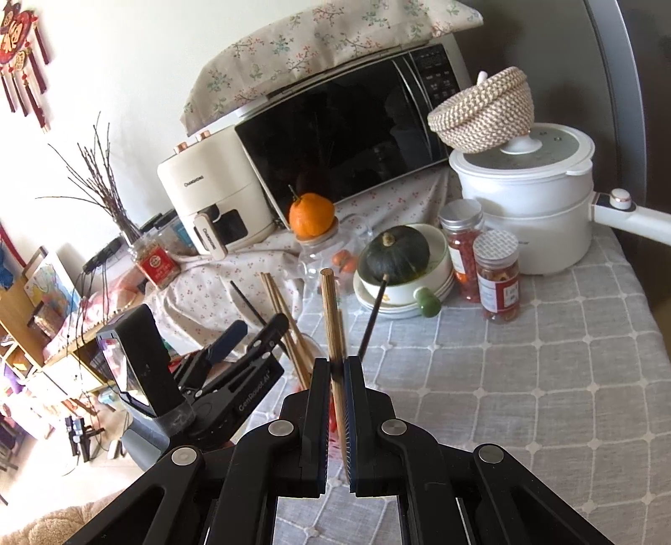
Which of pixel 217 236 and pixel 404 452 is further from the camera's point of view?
pixel 217 236

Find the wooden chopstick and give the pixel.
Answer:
(334, 326)

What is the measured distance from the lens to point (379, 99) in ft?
1.697

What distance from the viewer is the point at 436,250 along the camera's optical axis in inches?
17.97

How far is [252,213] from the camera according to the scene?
703 millimetres

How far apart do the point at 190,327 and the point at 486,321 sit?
70.6 cm

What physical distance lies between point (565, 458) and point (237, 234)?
74.7 centimetres

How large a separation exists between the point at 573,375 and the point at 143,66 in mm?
1220

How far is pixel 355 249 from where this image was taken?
595 millimetres

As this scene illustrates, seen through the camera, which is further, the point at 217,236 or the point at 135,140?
the point at 135,140

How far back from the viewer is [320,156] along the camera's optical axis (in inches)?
22.73

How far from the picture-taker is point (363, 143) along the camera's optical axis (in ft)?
1.873

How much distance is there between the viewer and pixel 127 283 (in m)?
0.856

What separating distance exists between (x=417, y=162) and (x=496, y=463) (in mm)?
627

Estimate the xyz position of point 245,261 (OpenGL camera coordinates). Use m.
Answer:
(-0.215, 0.048, -0.705)

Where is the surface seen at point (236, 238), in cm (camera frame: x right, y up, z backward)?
(-24.3, 10.5, -71.1)

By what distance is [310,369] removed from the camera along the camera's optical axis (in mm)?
320

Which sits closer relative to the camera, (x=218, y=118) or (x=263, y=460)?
(x=263, y=460)
